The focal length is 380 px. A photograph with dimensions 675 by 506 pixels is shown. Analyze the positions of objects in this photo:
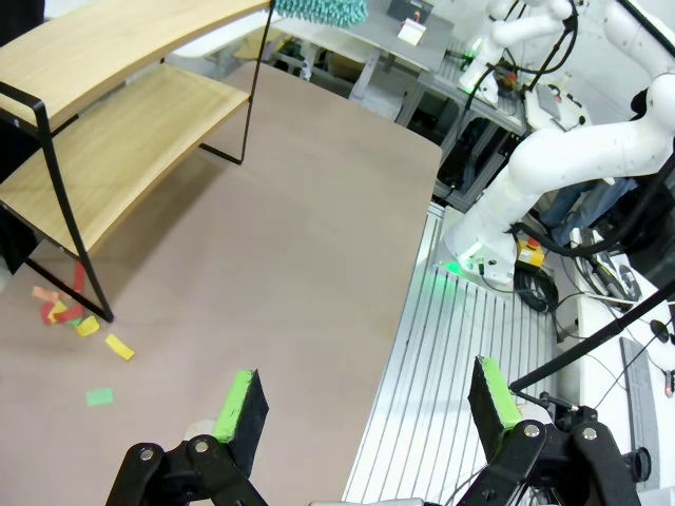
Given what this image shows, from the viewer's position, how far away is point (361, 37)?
158.5 cm

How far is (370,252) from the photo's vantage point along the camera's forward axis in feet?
2.328

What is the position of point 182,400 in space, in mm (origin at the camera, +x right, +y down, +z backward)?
(-210, 187, -456)

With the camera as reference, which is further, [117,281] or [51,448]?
[117,281]

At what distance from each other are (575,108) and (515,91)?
2.108 feet

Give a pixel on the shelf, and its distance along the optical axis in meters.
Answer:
(117, 117), 0.485 meters

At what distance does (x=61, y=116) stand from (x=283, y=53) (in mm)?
2202

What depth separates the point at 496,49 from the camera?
155.2 centimetres

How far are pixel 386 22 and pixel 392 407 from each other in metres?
1.954

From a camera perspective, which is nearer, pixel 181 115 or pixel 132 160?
pixel 132 160

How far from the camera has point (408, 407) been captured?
708mm

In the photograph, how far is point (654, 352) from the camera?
895 mm

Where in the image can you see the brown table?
[307, 242]

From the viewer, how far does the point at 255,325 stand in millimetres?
555

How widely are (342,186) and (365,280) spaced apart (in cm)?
22.9

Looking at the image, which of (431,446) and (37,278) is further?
(431,446)

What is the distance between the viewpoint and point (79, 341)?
1.454 feet

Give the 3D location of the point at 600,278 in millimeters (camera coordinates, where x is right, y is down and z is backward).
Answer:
(779, 59, -966)

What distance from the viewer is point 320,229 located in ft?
2.302
